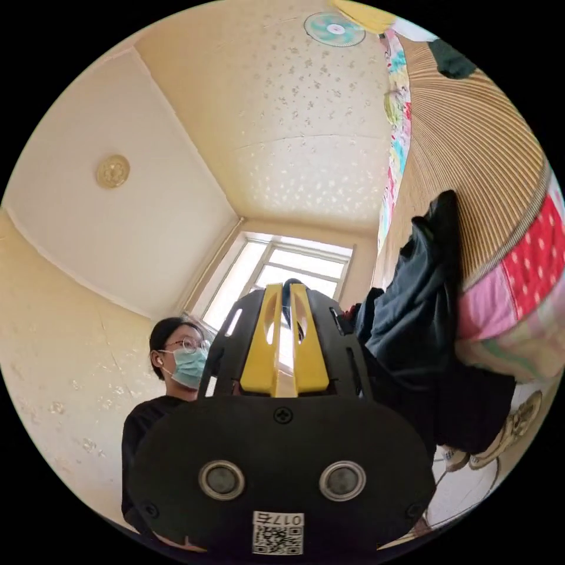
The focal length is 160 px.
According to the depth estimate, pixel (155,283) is 6.7 feet from the camera.
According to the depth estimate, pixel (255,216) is 9.1 feet from the camera.
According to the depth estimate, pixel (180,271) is 7.9 feet from the camera.
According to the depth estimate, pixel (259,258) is 9.1 feet from the camera.
